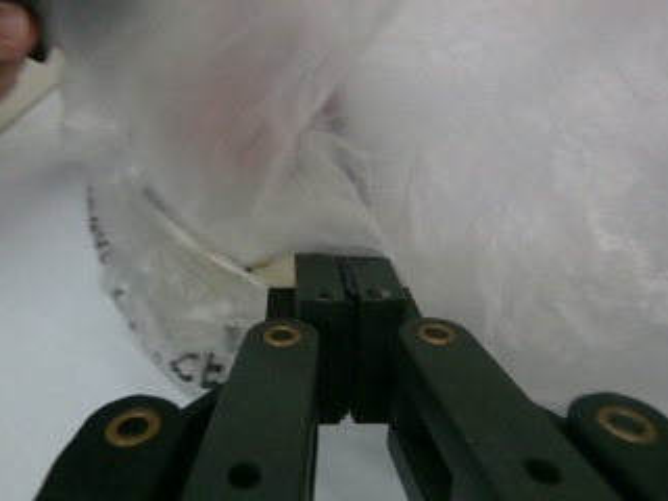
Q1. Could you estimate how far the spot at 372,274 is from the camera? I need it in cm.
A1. 9.0 cm, roughly.

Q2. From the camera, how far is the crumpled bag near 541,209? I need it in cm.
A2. Close to 16.8 cm.

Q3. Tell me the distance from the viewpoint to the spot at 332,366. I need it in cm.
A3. It's 8.3 cm away.

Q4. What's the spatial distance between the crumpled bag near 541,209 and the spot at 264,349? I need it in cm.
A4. ~13.3 cm

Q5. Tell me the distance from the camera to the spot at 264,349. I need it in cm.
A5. Somewhere near 7.1 cm.

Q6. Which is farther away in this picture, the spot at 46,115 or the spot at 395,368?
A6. The spot at 46,115, by depth.

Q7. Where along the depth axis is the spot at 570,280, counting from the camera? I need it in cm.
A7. Around 14.6 cm.

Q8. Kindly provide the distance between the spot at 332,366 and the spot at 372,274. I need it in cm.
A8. 2.0 cm

